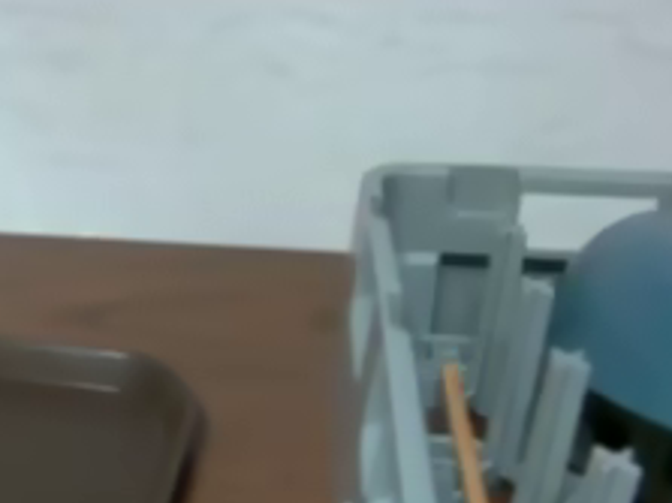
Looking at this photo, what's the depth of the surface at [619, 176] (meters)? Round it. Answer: In this image, the depth of the surface at [619, 176] is roughly 0.47 meters.
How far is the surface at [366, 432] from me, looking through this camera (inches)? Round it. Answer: The surface at [366, 432] has a depth from the camera of 13 inches.
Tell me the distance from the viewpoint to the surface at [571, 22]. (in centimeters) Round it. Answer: The surface at [571, 22] is at a depth of 57 centimeters.
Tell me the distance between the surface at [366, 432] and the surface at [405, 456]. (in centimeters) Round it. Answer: Measured point to point, the surface at [366, 432] and the surface at [405, 456] are 8 centimeters apart.
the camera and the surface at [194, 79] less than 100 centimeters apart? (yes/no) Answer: Yes.
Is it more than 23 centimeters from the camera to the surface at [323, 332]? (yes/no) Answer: Yes.
